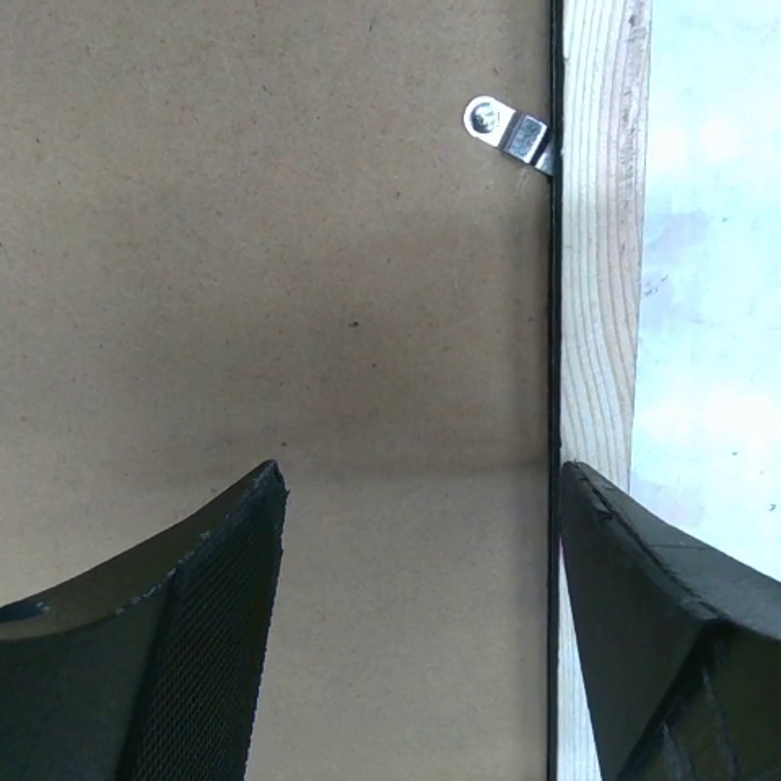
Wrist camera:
how much to nudge the hand left or right for the small shiny metal clip
(Unit: inches) Return JSON. Positive means right.
Answer: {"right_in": 0.6}
Tool tip moves 1.1 in along its heading. Still short of the small shiny metal clip afterwards? Return JSON.
Answer: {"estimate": true}
